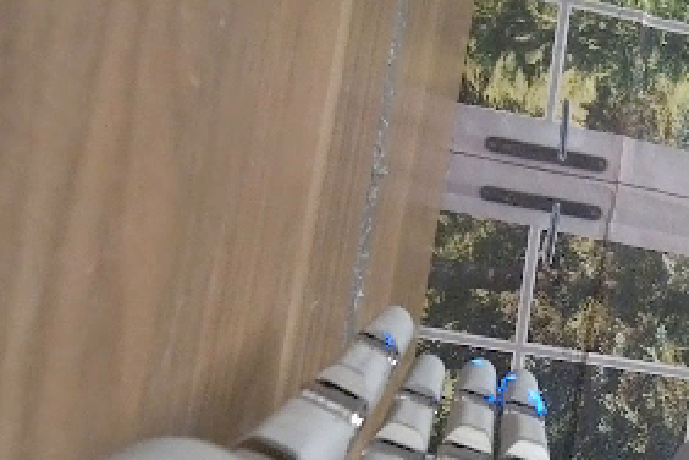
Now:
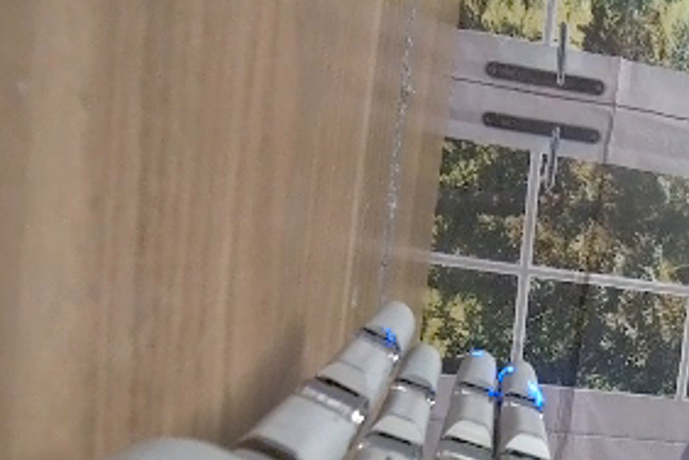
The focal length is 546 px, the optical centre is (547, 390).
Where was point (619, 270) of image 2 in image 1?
[619, 350]
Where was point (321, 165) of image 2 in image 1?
[227, 273]
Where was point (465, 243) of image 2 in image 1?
[457, 318]
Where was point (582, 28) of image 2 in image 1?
[586, 105]
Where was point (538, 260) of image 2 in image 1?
[534, 337]
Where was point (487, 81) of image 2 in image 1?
[486, 156]
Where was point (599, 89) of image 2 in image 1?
[601, 166]
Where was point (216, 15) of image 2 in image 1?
out of view
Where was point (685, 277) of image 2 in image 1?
out of view
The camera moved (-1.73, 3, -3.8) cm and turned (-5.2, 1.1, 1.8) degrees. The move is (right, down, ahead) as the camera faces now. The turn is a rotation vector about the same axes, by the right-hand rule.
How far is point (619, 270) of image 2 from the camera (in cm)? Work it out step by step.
In image 1: (619, 350)
Lens distortion: small, but non-square pixels can throw off triangulation
Estimated depth ~ 60.8 cm
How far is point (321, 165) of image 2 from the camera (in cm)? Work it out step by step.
In image 1: (227, 273)
Lens distortion: small, but non-square pixels can throw off triangulation
Estimated depth ~ 18.8 cm
